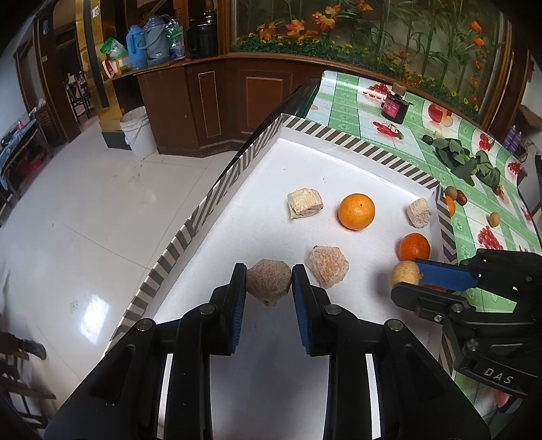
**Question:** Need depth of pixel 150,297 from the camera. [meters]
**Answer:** Pixel 150,297 sits about 0.110 meters away.

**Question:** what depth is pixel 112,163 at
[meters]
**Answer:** Roughly 1.435 meters.

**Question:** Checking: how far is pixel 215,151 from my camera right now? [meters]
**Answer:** Depth: 1.447 meters.

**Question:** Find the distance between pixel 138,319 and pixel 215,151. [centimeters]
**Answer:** I'd say 149.6 centimeters.

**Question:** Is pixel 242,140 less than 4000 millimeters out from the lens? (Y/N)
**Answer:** Y

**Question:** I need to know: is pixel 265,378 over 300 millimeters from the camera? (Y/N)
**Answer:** N

